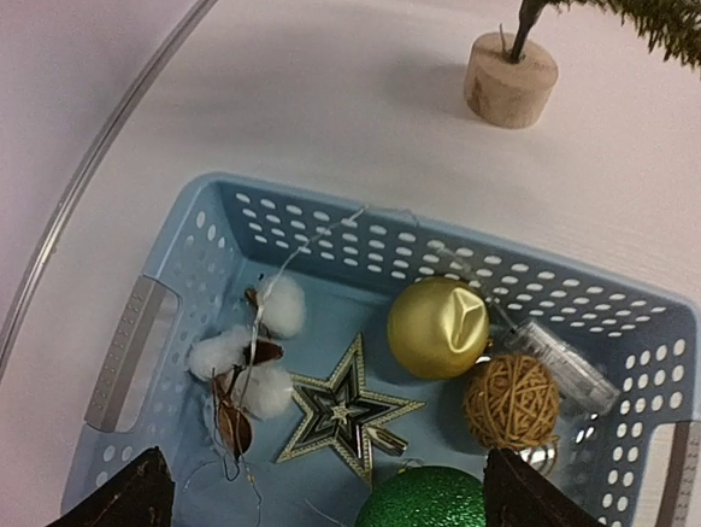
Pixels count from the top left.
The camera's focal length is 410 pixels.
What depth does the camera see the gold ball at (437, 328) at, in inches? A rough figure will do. 8 inches
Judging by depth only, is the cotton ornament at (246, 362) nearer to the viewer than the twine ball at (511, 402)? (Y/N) N
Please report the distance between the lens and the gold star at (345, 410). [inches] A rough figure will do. 9 inches
